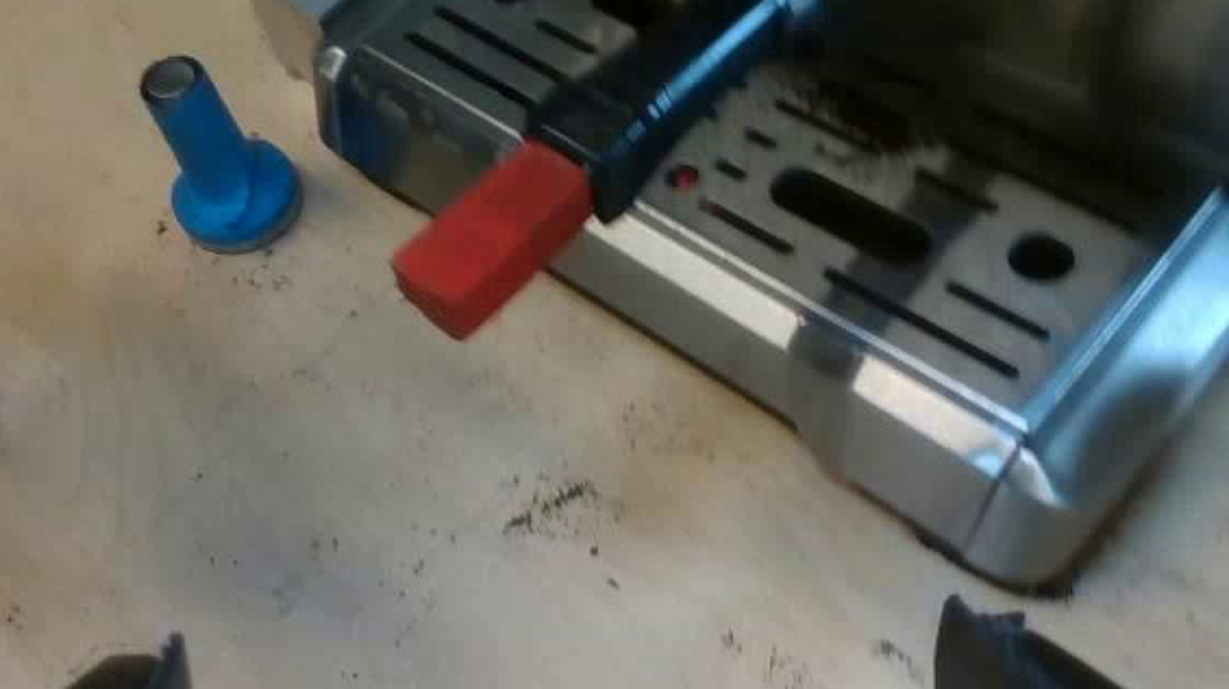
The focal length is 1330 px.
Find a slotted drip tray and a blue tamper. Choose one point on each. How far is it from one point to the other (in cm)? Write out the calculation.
Slotted drip tray: pixel (882, 240), depth ≈ 42.1 cm
Blue tamper: pixel (225, 170), depth ≈ 51.0 cm
Difference across the image ≈ 23.3 cm
Depth difference = 51.0 - 42.1 = 8.9 cm
Straight-line distance = sqrt(difference across the image^2 + depth difference^2) = sqrt(23.3^2 + 8.9^2) = 24.9 cm
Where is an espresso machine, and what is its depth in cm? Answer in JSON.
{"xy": [1110, 359], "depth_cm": 38.2}
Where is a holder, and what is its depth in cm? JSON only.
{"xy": [697, 55], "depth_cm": 32.3}
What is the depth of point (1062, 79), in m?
0.431
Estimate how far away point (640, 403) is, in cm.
46.7
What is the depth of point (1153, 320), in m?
0.387
